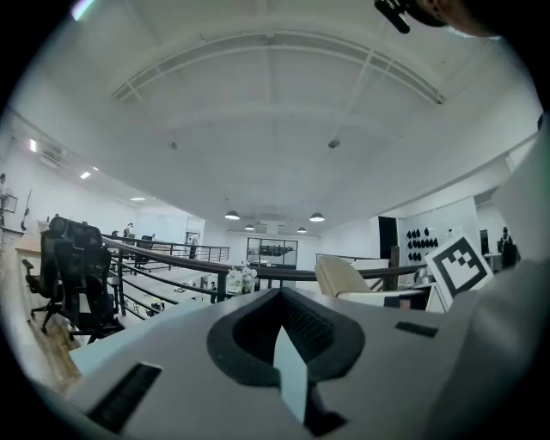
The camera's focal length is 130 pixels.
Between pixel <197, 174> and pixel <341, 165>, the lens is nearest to pixel <341, 165>.
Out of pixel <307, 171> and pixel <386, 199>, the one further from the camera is pixel <307, 171>.
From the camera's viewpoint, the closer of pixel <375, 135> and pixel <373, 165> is pixel <375, 135>.
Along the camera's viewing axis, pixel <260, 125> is 2.31 metres out.
